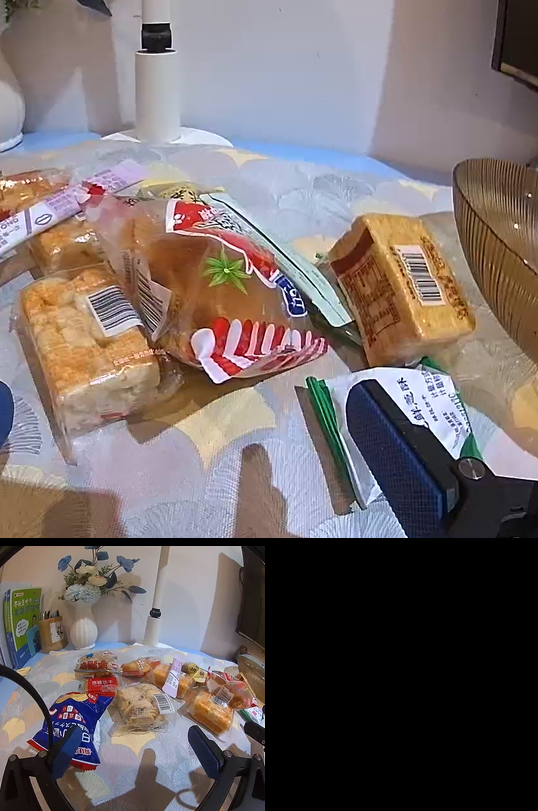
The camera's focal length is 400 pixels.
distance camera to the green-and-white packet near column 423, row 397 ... 165mm
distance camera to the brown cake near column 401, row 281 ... 176mm
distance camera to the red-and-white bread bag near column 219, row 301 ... 129mm
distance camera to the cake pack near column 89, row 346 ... 144mm
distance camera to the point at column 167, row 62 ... 353mm
